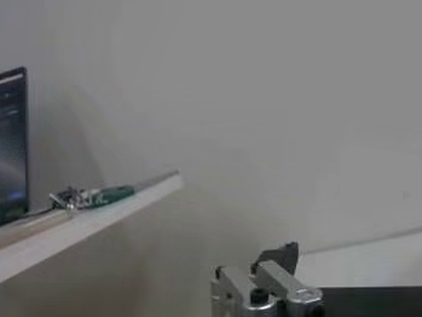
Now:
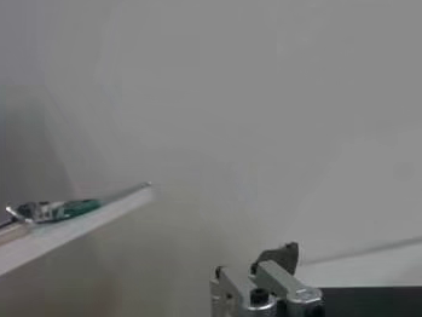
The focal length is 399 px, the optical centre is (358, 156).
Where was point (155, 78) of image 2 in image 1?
[181, 68]
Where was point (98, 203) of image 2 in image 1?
[133, 190]
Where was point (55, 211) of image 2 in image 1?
[94, 197]
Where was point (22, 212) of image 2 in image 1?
[63, 198]
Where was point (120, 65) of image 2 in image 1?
[147, 57]
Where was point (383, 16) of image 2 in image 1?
[406, 2]
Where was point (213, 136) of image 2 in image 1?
[238, 124]
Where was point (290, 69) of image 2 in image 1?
[313, 57]
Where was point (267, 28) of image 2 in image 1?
[290, 17]
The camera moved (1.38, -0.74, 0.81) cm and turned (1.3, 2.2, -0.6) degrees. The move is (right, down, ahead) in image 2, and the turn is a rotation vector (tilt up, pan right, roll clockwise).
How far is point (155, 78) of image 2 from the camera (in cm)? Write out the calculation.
In image 1: (181, 68)
Lens distortion: small
With the camera's turn undone = (181, 68) rotated by (-1.3, -2.2, 0.6) degrees = (164, 74)
Shift in x = 164 - 155 = 9 px, too small to triangulate
Depth ≈ 68.4 cm
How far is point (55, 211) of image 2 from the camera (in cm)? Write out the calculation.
In image 1: (94, 197)
Lens distortion: too large to triangulate
Depth ≈ 51.1 cm
